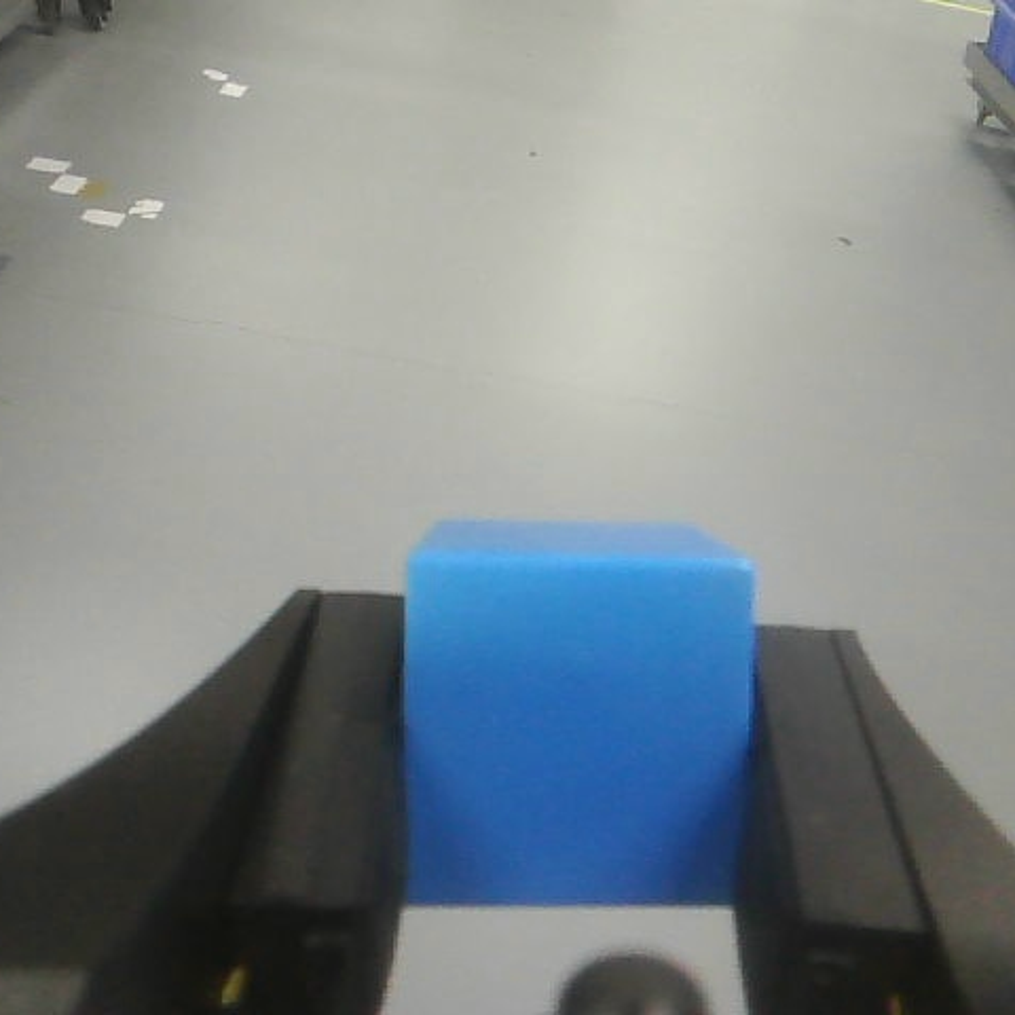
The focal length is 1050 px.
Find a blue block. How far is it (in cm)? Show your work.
Location: (580, 681)
Edges: (407, 713), (751, 713)
Span in pixels = 751 − 407 = 344 px
Real span ≈ 3.8 cm
Depth = focal length × real span ÷ span in pixels = 1050 × 3.8 ÷ 344 = 11.6 cm
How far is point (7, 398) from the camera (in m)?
1.480
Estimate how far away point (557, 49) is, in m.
2.884
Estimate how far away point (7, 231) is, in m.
1.779
